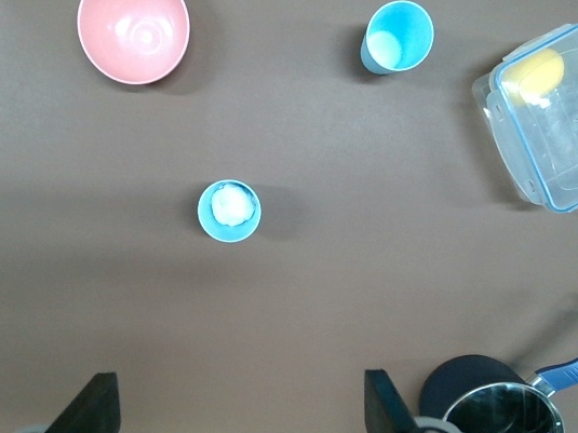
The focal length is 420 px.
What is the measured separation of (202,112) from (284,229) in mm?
195

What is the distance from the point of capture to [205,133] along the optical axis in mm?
566

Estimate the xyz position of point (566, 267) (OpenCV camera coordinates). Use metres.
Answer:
(0.401, 0.074, 0.616)

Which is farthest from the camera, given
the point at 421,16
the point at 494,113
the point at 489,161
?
the point at 489,161

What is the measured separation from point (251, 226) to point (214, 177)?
92 mm

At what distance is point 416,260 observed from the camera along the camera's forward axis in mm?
606

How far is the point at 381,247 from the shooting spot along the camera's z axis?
601mm

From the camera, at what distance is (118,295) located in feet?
1.953

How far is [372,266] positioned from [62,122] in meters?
0.475

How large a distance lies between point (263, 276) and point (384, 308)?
0.601ft

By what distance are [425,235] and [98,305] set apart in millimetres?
482

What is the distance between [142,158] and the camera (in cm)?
56.7

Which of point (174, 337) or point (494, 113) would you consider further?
point (174, 337)

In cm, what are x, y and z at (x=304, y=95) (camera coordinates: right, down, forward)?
(2.0, -16.2, 56.4)

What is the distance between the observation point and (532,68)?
1.680ft

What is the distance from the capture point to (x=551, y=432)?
1.890 feet

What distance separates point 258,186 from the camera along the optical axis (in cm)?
58.0

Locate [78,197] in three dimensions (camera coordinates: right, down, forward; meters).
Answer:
(-0.295, -0.027, 0.571)

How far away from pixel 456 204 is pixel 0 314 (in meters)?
0.681

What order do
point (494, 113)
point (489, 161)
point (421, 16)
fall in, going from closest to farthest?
point (421, 16) < point (494, 113) < point (489, 161)

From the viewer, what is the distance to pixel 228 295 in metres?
0.602
